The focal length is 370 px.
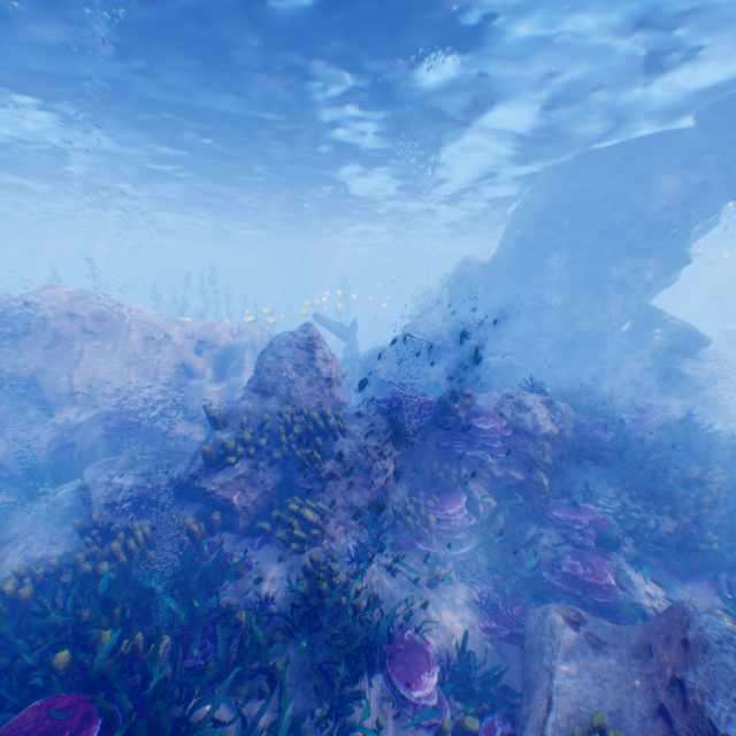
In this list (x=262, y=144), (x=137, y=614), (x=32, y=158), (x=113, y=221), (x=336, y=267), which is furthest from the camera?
(x=336, y=267)

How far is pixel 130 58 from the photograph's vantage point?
11500mm

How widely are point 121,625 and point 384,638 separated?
151 inches

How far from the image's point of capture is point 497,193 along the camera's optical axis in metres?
25.1

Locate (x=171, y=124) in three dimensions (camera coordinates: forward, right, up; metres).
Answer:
(15.97, -8.51, 10.55)

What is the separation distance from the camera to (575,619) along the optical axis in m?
5.54

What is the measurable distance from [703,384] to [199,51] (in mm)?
23317

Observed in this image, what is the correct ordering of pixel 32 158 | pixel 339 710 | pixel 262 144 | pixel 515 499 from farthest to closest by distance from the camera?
1. pixel 32 158
2. pixel 262 144
3. pixel 515 499
4. pixel 339 710

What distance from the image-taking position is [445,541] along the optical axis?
748cm

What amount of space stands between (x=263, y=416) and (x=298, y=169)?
18.2 m

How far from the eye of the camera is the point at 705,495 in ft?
28.0

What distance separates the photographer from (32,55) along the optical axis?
37.7 ft

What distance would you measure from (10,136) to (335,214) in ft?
67.9

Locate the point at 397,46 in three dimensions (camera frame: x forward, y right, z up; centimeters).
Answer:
(1070, 85, 935)

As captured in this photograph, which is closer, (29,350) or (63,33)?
(63,33)

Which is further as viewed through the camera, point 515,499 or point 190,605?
point 515,499

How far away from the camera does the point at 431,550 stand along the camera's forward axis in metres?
7.51

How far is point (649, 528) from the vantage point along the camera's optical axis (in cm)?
793

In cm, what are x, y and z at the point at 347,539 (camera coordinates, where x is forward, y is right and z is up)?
(745, -41, -348)

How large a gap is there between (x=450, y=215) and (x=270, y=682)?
3316 centimetres

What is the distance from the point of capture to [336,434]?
26.2ft

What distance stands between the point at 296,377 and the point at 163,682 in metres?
5.94

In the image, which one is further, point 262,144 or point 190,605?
point 262,144
